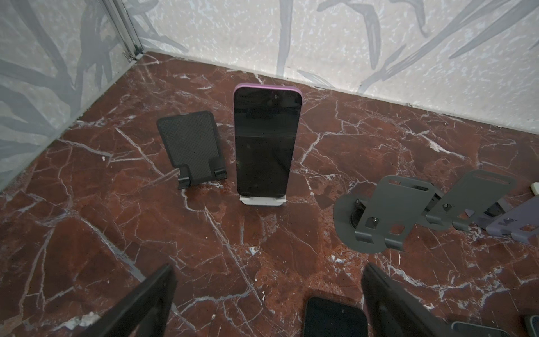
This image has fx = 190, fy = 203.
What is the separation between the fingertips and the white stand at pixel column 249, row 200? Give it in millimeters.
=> 187mm.
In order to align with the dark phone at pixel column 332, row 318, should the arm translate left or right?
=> Right.
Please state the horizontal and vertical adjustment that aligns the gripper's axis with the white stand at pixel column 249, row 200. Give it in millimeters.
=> 25mm to the left / 77mm down.
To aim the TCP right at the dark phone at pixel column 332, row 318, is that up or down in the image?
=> Down.
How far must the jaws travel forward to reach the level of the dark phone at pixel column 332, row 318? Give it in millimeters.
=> 58mm.
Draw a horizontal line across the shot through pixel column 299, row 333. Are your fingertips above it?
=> Yes.
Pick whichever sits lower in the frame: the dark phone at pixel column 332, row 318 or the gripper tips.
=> The dark phone at pixel column 332, row 318.
